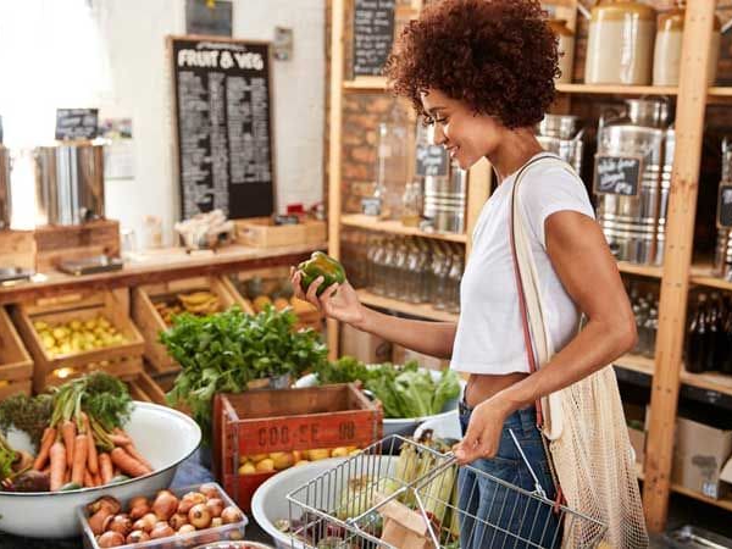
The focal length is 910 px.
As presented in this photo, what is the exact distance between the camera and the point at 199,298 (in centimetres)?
442

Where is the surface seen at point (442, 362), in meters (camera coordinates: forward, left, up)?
(4.38, -0.37, -0.43)

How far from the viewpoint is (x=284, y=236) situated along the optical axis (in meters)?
4.75

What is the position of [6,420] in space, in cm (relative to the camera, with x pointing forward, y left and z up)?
(219, 88, -36)

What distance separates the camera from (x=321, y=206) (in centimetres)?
514

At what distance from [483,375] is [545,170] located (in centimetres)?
40

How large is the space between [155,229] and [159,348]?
2.43 feet

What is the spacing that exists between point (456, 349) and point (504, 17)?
0.59 metres

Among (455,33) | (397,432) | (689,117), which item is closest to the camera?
(455,33)

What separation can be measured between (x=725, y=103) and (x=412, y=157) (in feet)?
4.92

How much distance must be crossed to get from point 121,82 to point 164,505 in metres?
2.95

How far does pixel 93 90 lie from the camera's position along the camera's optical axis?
169 inches

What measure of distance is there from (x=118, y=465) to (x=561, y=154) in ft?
7.89

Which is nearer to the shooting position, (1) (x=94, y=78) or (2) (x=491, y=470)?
(2) (x=491, y=470)

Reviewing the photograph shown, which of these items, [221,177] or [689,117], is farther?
[221,177]

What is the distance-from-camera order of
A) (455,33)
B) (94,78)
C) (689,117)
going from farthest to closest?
(94,78)
(689,117)
(455,33)

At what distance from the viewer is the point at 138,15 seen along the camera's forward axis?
4392 mm

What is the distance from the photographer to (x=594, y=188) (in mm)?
3627

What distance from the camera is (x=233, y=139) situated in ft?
15.9

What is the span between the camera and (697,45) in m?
3.29

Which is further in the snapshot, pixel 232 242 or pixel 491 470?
pixel 232 242

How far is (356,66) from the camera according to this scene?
175 inches

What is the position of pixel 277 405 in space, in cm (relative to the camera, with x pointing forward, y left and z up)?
(227, 22, -33)
